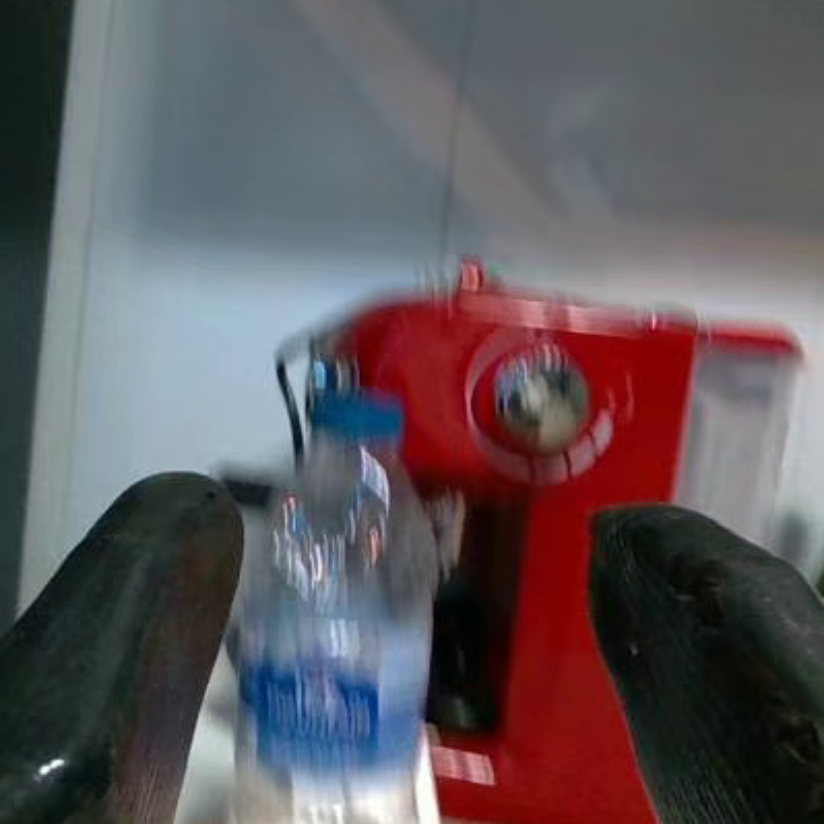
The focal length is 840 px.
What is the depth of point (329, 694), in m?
0.251
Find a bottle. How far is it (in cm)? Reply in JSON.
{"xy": [337, 618], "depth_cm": 25.3}
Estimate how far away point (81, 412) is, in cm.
69.4
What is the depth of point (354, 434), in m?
0.269
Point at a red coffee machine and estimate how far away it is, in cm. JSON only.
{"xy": [554, 409], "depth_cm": 42.0}
